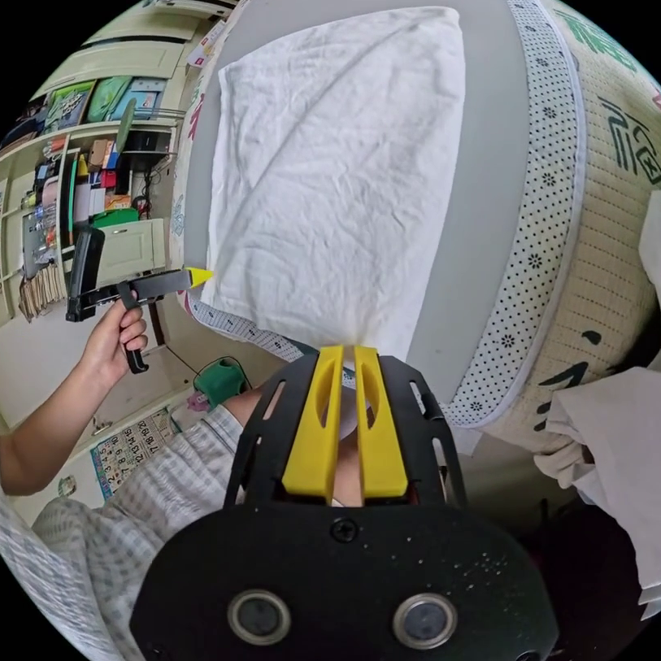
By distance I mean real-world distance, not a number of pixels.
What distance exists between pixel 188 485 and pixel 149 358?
8.027 feet

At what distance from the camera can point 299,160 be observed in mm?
198

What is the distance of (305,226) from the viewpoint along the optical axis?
0.703ft

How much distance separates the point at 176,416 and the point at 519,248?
1755 millimetres

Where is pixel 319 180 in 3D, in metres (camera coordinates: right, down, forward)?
(-0.012, -0.143, 0.194)

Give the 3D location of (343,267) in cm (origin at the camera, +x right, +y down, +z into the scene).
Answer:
(1.1, -5.7, 20.2)

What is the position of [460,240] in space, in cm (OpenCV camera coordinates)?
(9.8, -7.2, 15.1)

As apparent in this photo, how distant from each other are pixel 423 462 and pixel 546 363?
169 mm

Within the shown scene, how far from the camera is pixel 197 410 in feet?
3.994

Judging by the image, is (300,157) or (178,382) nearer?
(300,157)

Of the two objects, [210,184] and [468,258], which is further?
[210,184]

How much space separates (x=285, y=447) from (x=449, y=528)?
53 millimetres

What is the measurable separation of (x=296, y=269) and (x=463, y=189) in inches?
6.64

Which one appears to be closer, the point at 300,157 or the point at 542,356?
the point at 542,356

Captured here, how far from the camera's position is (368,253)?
7.38 inches

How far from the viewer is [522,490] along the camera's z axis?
0.601 meters

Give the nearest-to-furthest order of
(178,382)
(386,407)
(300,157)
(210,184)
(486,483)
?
(386,407) → (300,157) → (210,184) → (486,483) → (178,382)

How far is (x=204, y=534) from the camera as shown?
0.038 m

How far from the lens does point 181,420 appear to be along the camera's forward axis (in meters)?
1.281

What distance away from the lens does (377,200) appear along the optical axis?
0.173 metres

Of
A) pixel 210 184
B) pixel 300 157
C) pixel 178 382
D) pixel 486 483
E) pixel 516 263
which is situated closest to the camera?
pixel 516 263

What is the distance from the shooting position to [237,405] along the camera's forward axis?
1.285ft

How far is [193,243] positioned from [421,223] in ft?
1.169
